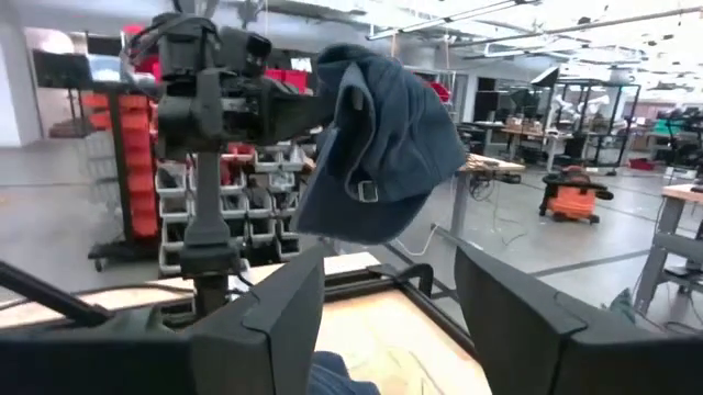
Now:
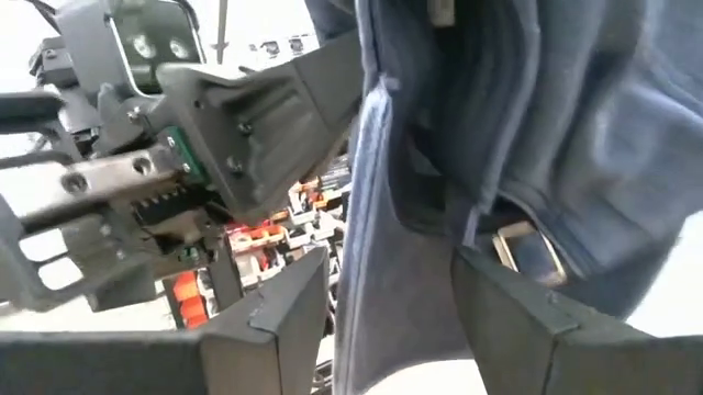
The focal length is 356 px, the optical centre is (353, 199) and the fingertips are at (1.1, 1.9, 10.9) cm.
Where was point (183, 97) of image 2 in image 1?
[267, 90]
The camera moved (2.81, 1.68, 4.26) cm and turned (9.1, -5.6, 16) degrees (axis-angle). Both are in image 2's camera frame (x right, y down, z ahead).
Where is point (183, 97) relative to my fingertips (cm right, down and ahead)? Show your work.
Match in image 1: (267, 90)
Lens distortion: small
With the camera's turn undone = (267, 90) rotated by (-9.1, 5.6, -16) degrees = (287, 172)
Parallax in x = 287 − 183 = 104 px
Pixels from centre = 287 − 353 = -66 px
Depth = (focal length × move right − pixels from centre × move ahead) ÷ parallax = (356 × 2.81 − (-66) × 4.26) ÷ 104 = (1000.36 − (-281.16)) ÷ 104 = 1281.52 ÷ 104 = 12.3 cm
Right of the camera = (x − centre x) × depth ÷ focal length = (183 − 353) × 12.3 ÷ 356 = -5.9 cm
Down from the camera = (y − centre y) × depth ÷ focal length = (97 − 199) × 12.3 ÷ 356 = -3.5 cm
Offset = (right, down, depth) − fingertips = (-5.9, -3.5, 12.3) − (1.1, 1.9, 10.9) = (-7.0, -5.4, 1.4) cm
Between the fingers? no
